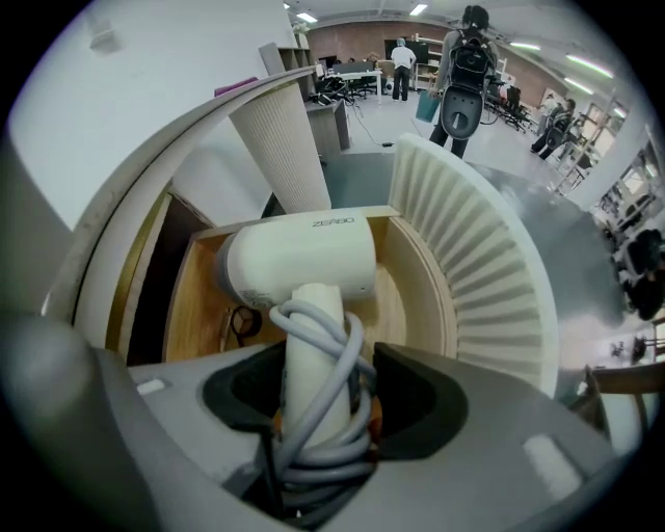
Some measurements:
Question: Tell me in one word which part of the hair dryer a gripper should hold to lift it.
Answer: Handle

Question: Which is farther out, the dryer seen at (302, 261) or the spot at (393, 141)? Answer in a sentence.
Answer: Measured from the camera, the farther of the dryer seen at (302, 261) and the spot at (393, 141) is the spot at (393, 141).

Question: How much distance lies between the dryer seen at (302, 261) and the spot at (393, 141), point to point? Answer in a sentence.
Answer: A straight line from the dryer seen at (302, 261) to the spot at (393, 141) would be 250.9 cm long.

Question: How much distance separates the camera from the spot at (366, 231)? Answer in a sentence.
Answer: Looking through the camera, the spot at (366, 231) is about 9.4 cm away.

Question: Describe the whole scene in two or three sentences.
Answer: A wide fisheye view looks down at a pale hair dryer with its grey cord wrapped around the handle, held over an open wooden drawer with a fluted, curved white front. Behind it is a bright room with a white floor, desks, shelves and ceiling lights. Several people are standing in the background, some of them wearing backpack-like gear.

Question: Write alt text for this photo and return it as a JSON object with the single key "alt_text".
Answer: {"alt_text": "Fisheye view of a pale hair dryer with a wrapped grey cord above an open wooden drawer, with people and desks in the room behind."}

